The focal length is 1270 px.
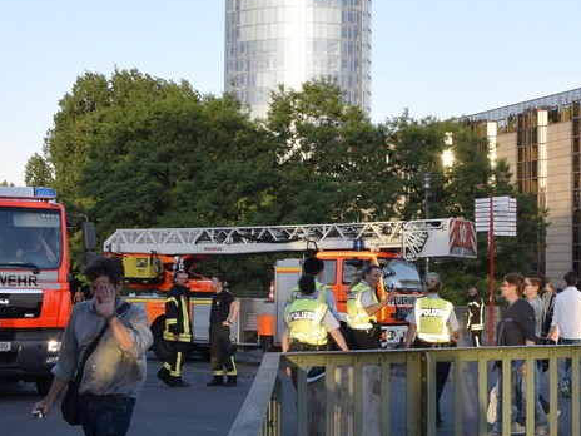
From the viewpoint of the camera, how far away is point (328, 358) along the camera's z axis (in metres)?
6.04

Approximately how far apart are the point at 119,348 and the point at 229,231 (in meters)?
26.3

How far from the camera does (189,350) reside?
2741 centimetres

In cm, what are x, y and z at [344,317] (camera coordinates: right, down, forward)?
(83, 151, 1923)

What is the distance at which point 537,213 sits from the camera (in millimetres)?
52068

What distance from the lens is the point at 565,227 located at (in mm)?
72580

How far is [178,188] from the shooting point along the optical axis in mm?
50053

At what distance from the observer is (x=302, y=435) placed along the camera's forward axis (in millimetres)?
5966

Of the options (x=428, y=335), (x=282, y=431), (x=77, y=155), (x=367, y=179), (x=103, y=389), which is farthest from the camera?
(x=77, y=155)

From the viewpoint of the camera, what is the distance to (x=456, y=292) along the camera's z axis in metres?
44.6

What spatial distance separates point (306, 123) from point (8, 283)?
3347 centimetres

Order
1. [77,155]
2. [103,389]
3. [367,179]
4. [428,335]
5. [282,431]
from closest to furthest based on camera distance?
[282,431] < [103,389] < [428,335] < [367,179] < [77,155]

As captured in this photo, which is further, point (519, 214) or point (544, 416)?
point (519, 214)

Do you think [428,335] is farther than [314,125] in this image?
No

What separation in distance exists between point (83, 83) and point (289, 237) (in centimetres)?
4598

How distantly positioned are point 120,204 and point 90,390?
43.4 meters

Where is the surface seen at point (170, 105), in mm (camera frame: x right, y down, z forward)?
(-4872, -4578, 52220)

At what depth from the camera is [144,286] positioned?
108 ft

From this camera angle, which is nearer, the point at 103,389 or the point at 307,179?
the point at 103,389

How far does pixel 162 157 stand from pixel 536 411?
45.1 meters

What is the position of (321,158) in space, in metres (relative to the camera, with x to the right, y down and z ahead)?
(1.19, -2.29, 48.95)

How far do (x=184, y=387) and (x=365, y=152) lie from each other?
29880mm

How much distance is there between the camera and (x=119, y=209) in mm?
50328
